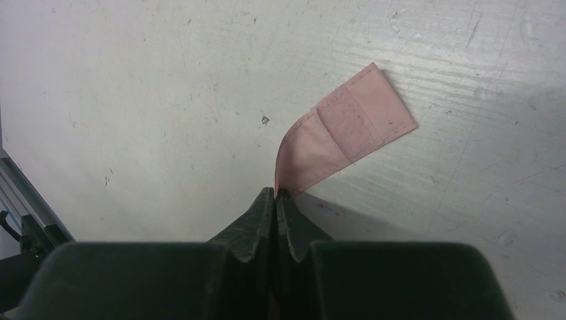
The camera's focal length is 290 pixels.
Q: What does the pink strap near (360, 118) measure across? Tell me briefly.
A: The real-world width of the pink strap near (360, 118) is close to 3.1cm.
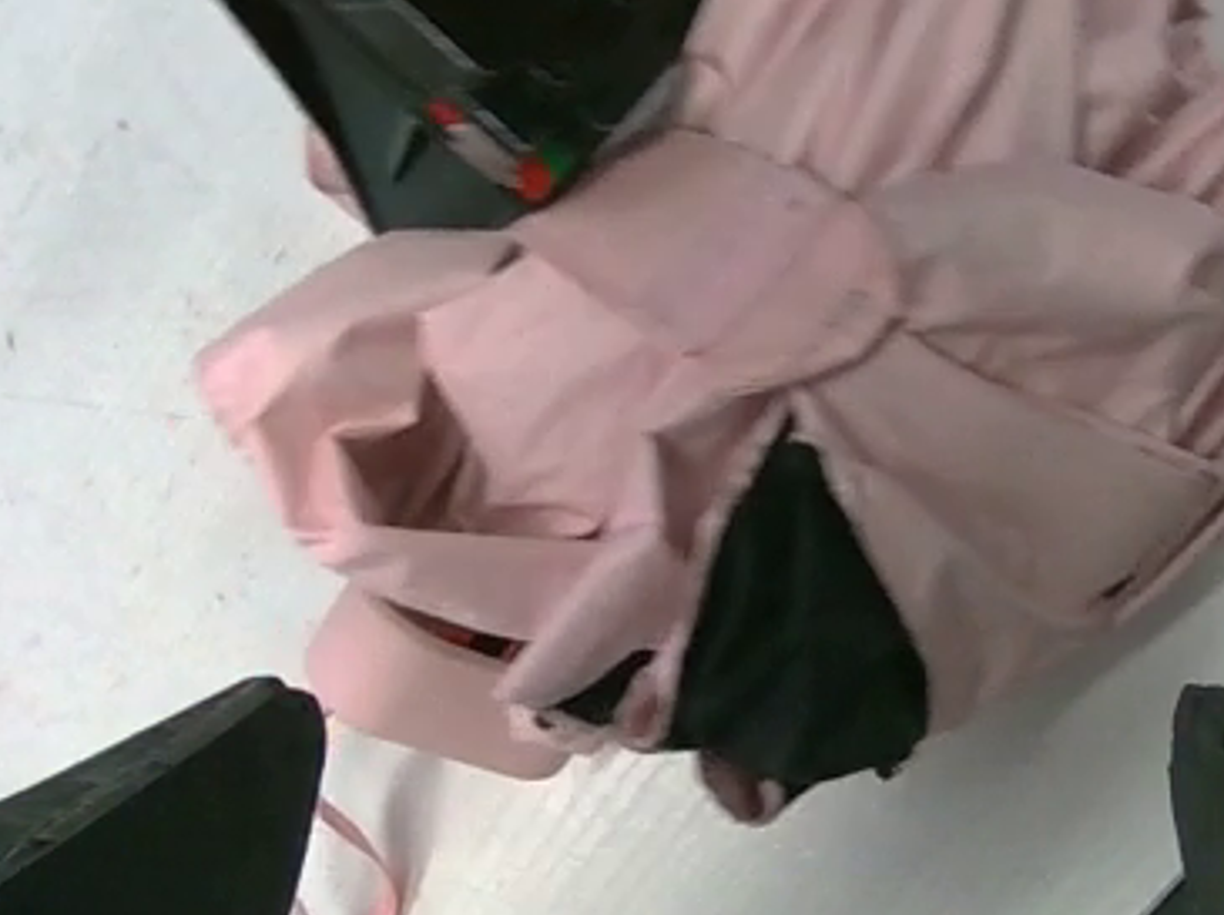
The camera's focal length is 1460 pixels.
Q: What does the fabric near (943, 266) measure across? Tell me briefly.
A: The real-world width of the fabric near (943, 266) is close to 9.5cm.
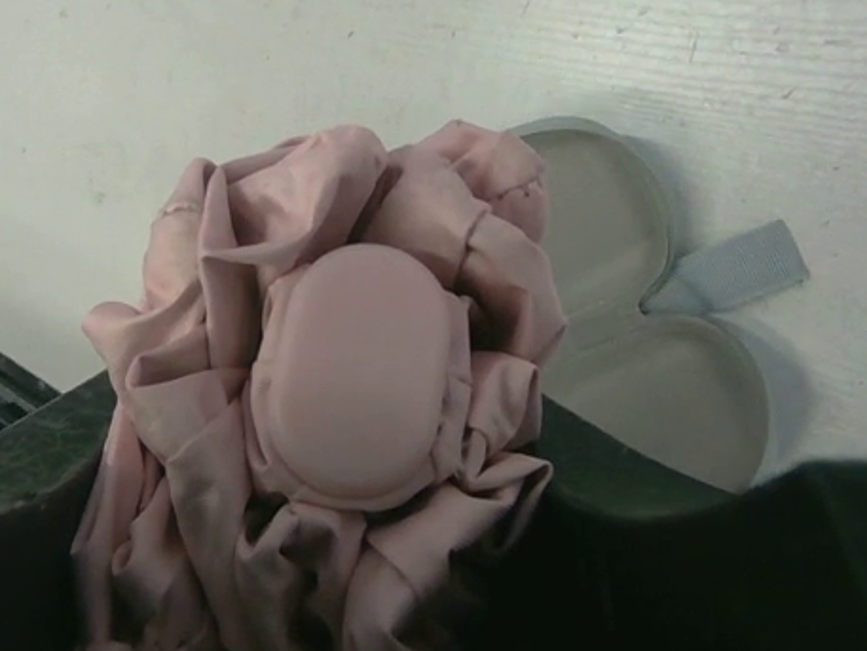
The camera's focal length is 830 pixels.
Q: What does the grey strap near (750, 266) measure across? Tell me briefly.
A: The real-world width of the grey strap near (750, 266) is close to 2.2cm.
